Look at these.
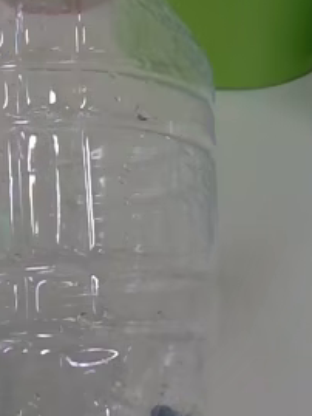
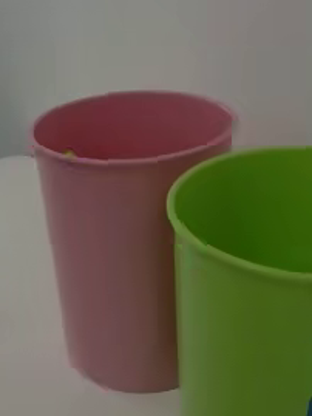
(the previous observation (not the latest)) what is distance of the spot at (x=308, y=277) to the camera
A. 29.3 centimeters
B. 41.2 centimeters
A
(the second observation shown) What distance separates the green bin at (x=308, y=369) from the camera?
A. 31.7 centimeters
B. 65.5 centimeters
A
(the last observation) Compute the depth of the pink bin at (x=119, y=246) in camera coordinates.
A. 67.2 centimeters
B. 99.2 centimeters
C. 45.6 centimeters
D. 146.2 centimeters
C
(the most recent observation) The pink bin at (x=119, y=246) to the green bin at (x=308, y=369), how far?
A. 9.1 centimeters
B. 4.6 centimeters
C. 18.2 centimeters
C
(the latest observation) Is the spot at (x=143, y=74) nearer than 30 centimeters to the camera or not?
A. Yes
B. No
B
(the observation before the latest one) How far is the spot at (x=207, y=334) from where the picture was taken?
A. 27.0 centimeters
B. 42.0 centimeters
A
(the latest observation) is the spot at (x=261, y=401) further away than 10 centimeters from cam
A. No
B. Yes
B
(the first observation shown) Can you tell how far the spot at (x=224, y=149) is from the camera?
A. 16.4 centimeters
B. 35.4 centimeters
B
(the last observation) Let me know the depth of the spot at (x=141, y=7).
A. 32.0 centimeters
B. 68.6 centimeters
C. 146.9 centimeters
B
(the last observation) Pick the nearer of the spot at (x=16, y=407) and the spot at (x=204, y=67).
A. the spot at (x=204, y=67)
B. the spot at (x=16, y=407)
B
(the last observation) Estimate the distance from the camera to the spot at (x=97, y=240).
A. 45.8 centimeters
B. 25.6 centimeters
A
